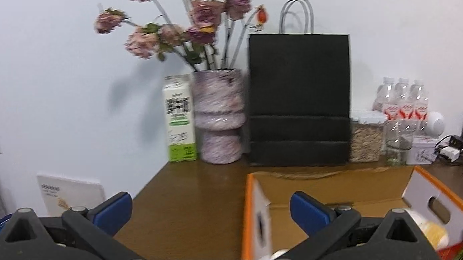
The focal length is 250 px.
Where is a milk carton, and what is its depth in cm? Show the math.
Pixel: (177, 86)
Opposite edges: (175, 75), (183, 160)
Span in the image = √((183 - 175)² + (160 - 75)²) = 85 px
Actual span ≈ 23.5 cm
Depth = focal length × actual span / span in the image = 250 × 23.5 / 85 = 69.1 cm
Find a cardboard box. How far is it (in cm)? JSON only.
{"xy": [375, 191], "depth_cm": 38.1}
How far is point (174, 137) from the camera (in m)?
0.672
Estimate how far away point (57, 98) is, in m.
0.855
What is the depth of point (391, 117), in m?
0.563
